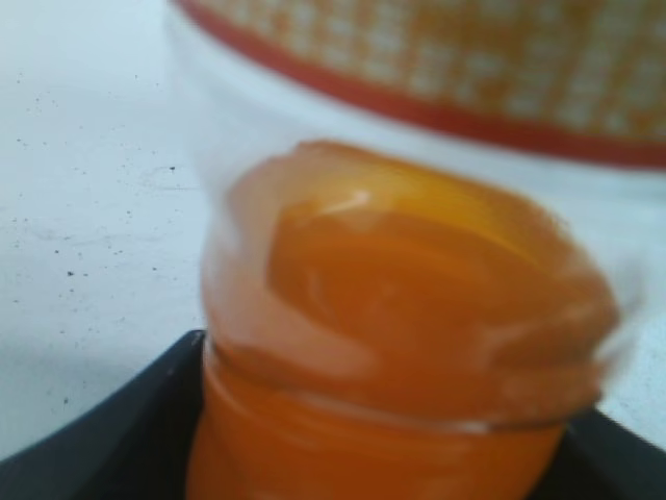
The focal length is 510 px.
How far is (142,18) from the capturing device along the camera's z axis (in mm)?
389

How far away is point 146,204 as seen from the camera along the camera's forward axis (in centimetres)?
23.9

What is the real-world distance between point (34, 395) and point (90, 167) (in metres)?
0.124

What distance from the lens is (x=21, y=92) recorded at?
0.935ft

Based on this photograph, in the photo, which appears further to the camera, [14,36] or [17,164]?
[14,36]

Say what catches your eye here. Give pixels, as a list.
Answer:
- bottle (416, 314)

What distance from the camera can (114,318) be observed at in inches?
7.47

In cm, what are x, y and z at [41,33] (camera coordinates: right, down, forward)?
(-19.4, -13.2, 33.8)

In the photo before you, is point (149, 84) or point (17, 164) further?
point (149, 84)

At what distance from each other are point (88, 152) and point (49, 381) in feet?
0.431

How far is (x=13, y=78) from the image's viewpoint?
294 millimetres

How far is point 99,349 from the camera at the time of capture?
0.179 m

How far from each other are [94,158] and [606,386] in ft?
0.812

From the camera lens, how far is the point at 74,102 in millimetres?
288

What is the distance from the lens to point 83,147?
0.261 meters

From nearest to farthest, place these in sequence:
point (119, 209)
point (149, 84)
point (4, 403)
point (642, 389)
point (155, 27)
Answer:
point (4, 403) → point (642, 389) → point (119, 209) → point (149, 84) → point (155, 27)

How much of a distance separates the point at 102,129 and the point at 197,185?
6.6 centimetres

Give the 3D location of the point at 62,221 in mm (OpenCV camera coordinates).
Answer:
(-117, -6, 221)
